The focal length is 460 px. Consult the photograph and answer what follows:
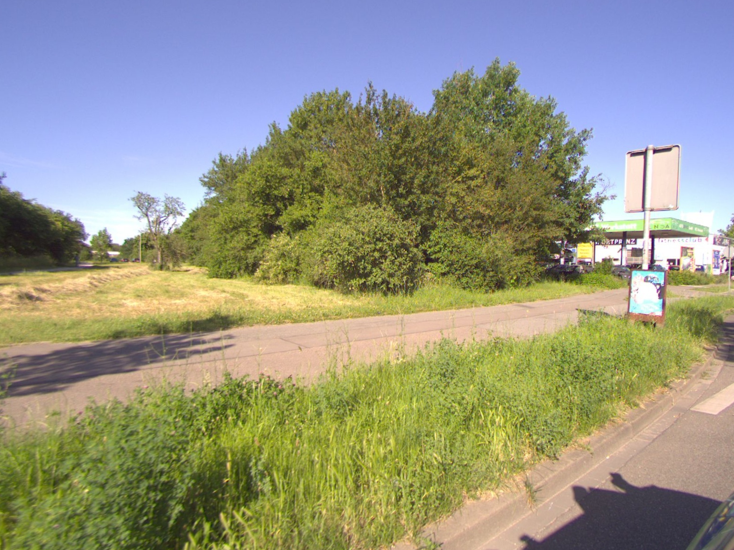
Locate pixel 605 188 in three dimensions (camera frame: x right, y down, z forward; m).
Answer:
(12.47, -4.37, 24.12)

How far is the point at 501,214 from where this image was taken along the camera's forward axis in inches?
959

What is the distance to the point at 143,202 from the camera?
46193 millimetres

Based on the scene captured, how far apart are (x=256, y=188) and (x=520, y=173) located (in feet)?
41.9

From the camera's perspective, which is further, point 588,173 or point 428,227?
point 588,173

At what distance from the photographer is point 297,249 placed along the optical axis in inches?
842

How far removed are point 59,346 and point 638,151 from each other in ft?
36.3

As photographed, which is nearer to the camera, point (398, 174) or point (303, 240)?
point (398, 174)

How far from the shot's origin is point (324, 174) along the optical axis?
78.8ft

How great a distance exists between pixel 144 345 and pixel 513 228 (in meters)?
18.7

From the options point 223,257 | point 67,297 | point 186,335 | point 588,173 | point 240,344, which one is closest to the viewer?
point 240,344

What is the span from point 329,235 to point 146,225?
124 feet

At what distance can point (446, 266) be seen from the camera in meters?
17.5

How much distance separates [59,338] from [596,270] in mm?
31576

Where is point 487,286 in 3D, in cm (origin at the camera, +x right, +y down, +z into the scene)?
(478, 45, 1840)

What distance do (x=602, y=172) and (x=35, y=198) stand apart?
59.2 meters

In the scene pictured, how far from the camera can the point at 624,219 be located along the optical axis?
1808 inches

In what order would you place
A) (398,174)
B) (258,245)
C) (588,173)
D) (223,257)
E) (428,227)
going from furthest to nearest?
(223,257) → (588,173) → (258,245) → (428,227) → (398,174)

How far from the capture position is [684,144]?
30.2ft

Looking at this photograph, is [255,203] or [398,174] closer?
[398,174]

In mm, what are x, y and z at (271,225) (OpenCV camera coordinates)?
(-5199, -2614, 25165)

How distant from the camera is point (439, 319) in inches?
436

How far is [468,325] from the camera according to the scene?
1043cm
